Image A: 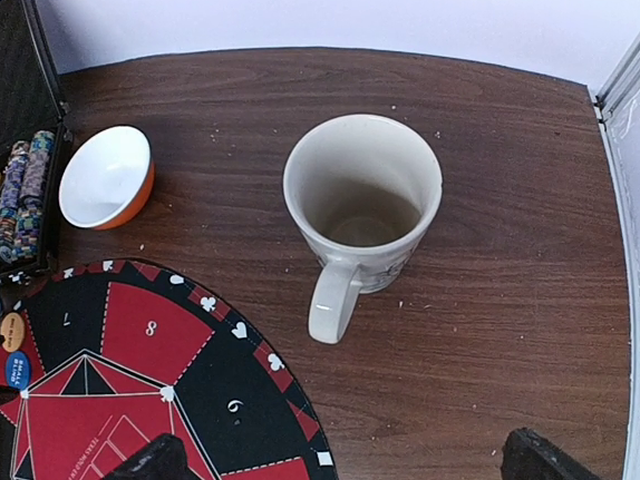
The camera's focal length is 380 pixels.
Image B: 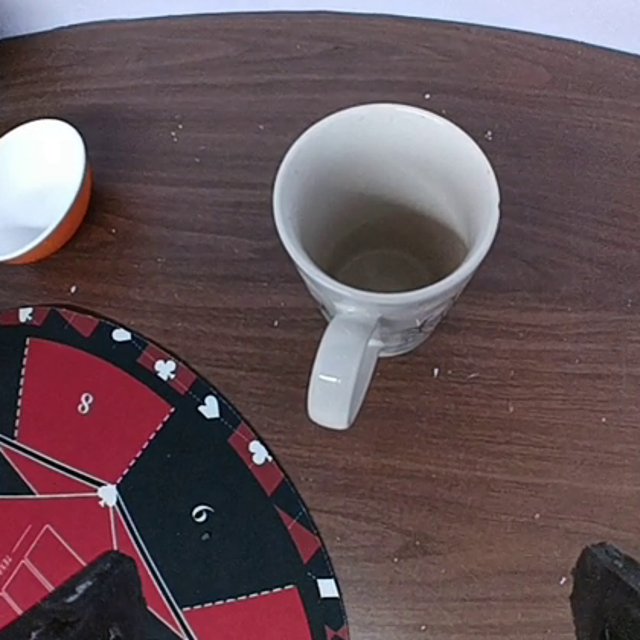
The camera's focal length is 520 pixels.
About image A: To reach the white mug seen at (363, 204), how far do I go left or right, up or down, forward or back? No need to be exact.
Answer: 18 mm to the right, then 1 mm up, then 249 mm forward
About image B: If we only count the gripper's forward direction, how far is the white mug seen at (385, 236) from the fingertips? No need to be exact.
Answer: approximately 245 mm
